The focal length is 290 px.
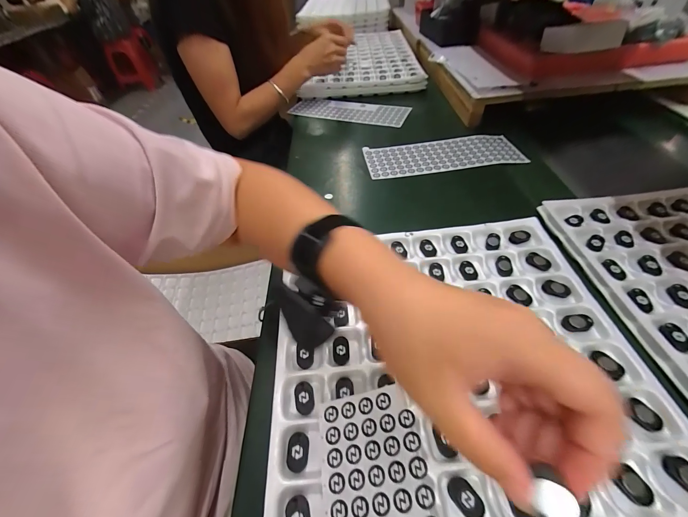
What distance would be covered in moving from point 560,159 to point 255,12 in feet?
2.483

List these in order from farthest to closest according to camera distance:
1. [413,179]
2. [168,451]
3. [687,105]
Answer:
[687,105] → [413,179] → [168,451]

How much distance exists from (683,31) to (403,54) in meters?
0.588

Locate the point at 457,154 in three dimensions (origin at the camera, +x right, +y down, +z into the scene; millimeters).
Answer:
(222, -202, 571)

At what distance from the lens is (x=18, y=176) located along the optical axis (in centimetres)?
14.2

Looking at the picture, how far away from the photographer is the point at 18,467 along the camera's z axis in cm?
14.5

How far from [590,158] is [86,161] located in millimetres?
829

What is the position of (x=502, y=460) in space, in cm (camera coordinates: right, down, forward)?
(6.7, 8.6, 12.4)

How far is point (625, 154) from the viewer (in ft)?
1.989

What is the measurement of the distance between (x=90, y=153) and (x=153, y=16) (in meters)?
0.659

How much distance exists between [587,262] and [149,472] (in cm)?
48.4

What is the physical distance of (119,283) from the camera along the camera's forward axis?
185 millimetres

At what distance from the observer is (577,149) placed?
2.026 feet

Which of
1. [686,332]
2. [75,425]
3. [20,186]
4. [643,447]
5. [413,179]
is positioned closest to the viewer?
[20,186]

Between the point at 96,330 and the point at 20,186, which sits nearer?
the point at 20,186

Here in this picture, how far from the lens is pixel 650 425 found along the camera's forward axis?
247 mm

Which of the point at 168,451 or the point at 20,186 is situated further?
the point at 168,451

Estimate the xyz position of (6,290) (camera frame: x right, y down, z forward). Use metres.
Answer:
(-0.168, 0.016, 0.146)

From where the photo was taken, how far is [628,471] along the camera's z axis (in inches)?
8.93

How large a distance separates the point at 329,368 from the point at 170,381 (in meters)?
0.142

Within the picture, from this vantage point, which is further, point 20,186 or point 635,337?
point 635,337

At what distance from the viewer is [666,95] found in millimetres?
584

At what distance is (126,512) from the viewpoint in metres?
0.179
